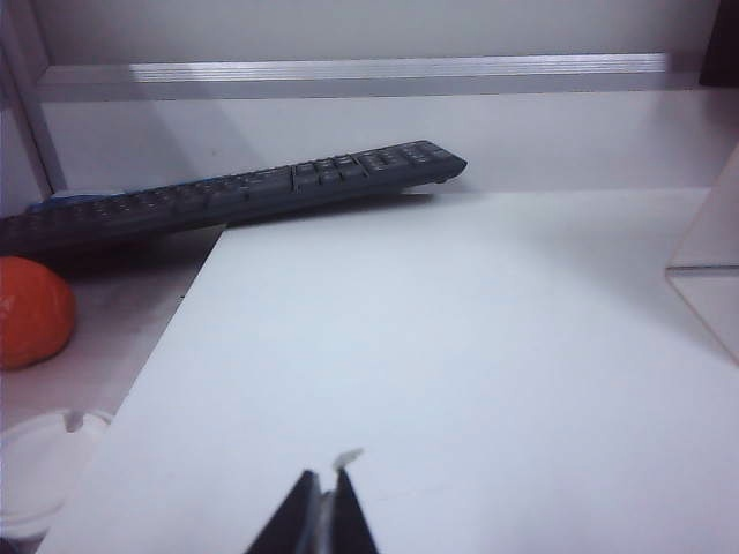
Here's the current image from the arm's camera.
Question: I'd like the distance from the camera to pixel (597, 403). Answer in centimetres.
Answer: 25.4 centimetres, roughly.

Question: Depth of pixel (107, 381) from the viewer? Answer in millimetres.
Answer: I'd estimate 327 millimetres.

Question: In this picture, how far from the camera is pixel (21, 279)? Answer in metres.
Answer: I'd estimate 0.328 metres.

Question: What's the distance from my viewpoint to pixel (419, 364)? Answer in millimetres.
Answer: Its depth is about 282 millimetres.

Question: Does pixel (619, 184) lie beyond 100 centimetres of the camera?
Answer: No.

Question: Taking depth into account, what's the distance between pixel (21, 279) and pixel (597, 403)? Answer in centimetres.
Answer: 34.2 centimetres or so.

